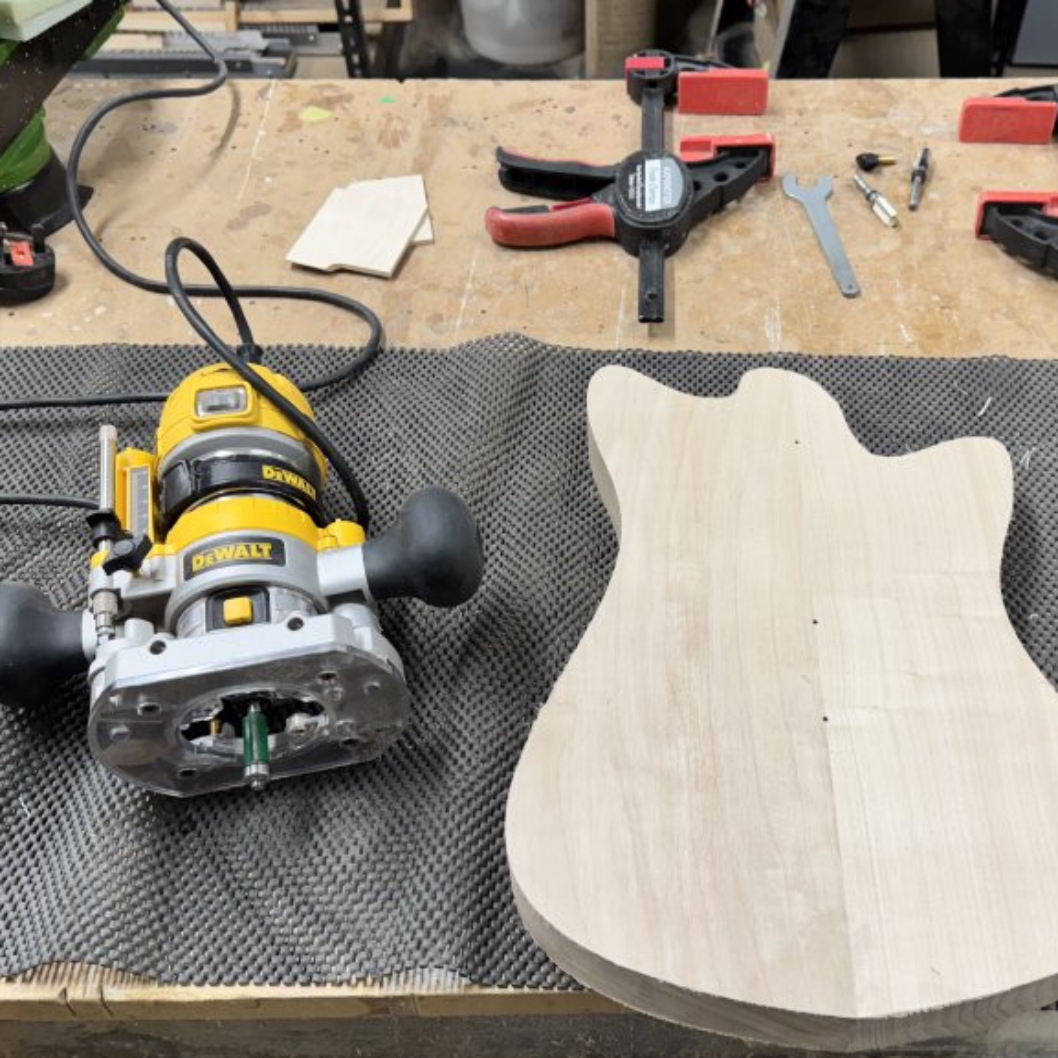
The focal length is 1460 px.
### Can the hand, opened 65 centimeters, get around the guitar body blank @ (815, 741)? (Y/N)
Y

### what's the real distance the router black knob handle @ (22, 646) to the guitar body blank @ (815, 741)
42.8 centimeters

### What's the distance to the router black knob handle @ (22, 646) from the camera position?
78.8 centimeters

